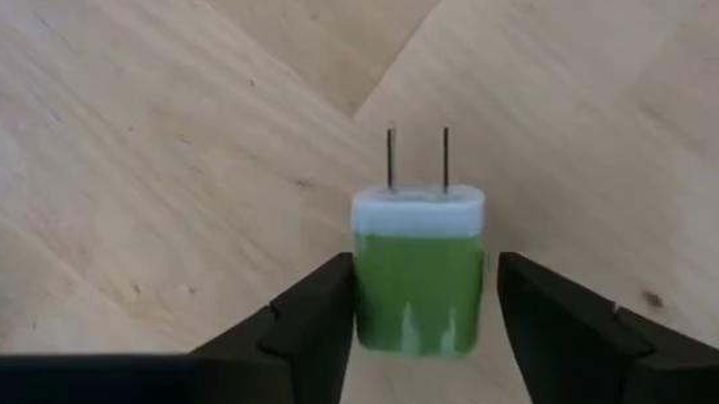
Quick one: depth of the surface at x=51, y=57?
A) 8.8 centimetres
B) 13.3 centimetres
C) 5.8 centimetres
B
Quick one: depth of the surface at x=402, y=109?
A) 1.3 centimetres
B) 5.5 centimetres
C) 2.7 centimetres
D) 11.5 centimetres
D
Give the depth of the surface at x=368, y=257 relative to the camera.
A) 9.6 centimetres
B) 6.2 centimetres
A
